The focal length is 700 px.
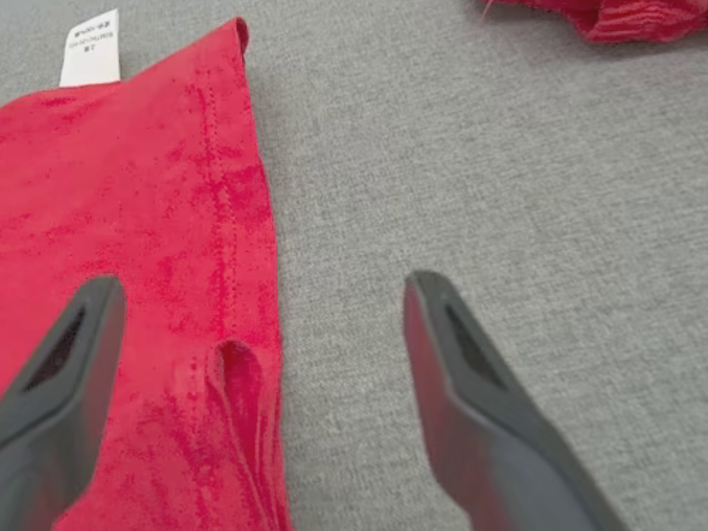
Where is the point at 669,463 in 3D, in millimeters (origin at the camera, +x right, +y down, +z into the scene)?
(64, 40, 155)

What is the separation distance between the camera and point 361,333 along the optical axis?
180 millimetres

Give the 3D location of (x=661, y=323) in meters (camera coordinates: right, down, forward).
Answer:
(0.070, 0.013, 0.173)

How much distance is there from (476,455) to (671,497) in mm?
89

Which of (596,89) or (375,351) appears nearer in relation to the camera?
(375,351)

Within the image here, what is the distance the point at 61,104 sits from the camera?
250mm

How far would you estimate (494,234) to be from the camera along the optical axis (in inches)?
7.65

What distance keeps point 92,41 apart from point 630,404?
0.244 meters

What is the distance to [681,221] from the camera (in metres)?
0.190

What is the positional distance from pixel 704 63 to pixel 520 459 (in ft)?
0.629

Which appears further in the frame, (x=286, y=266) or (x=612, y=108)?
(x=612, y=108)

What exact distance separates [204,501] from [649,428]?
0.095 m

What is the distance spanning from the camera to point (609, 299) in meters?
0.179

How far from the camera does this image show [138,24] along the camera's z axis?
0.989 ft

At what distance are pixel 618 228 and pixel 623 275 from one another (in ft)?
0.049

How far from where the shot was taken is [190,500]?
0.475ft

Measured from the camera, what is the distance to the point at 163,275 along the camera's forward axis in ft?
0.637

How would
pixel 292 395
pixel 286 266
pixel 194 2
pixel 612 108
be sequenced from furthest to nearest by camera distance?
pixel 194 2 > pixel 612 108 > pixel 286 266 > pixel 292 395

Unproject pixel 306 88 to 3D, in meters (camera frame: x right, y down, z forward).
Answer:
(-0.017, -0.063, 0.246)

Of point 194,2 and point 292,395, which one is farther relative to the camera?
point 194,2

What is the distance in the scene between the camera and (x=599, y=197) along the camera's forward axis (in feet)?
0.651

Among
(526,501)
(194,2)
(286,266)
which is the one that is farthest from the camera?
(194,2)

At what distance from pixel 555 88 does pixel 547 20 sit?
38 millimetres
